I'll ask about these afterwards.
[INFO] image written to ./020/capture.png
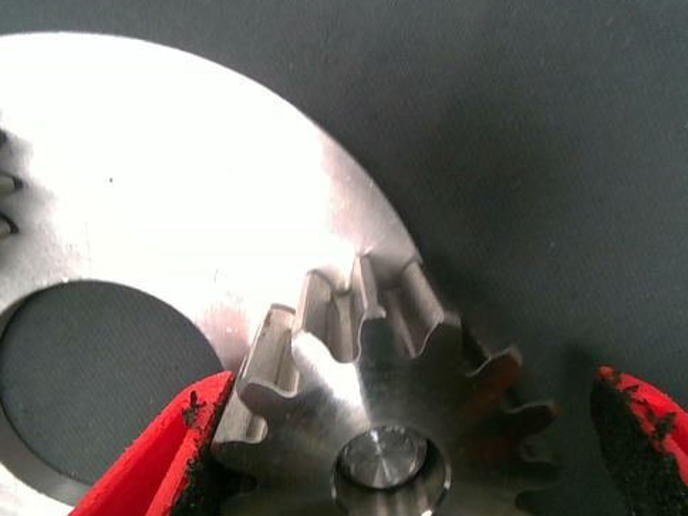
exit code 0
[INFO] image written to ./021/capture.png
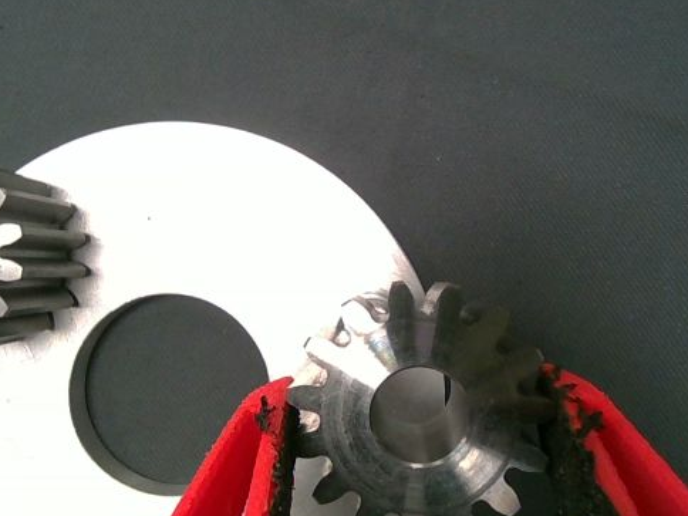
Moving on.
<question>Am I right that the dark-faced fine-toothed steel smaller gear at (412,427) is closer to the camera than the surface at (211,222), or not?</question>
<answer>Yes.</answer>
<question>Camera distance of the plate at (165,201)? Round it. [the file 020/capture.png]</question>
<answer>4 inches.</answer>
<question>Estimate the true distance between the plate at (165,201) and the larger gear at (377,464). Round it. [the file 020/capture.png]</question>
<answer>2 inches.</answer>
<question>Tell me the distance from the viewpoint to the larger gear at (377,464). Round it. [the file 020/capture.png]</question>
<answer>3 inches.</answer>
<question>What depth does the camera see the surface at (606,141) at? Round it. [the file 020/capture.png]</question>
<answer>4 inches.</answer>
